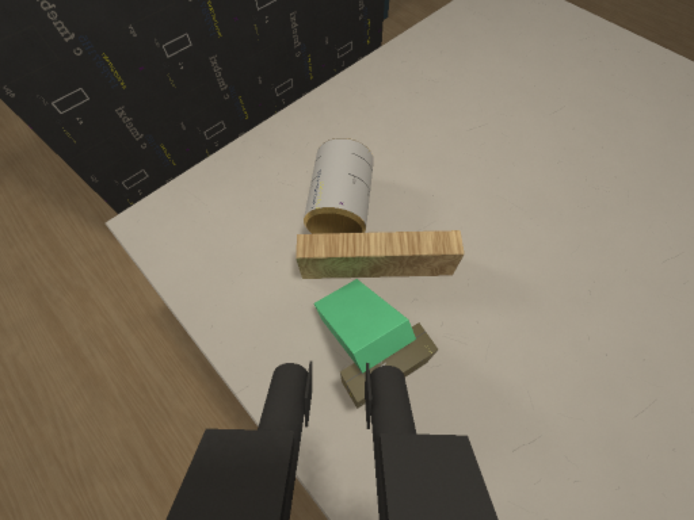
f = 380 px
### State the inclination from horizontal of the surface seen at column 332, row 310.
42 deg

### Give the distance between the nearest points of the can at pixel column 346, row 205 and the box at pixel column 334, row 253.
1.3 centimeters

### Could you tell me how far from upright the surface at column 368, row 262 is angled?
2 deg

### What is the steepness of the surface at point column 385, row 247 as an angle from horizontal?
0 deg

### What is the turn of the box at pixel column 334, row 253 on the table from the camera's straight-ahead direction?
89 deg

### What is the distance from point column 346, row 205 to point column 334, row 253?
5.6 centimeters

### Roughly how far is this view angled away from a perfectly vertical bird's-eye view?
26 deg

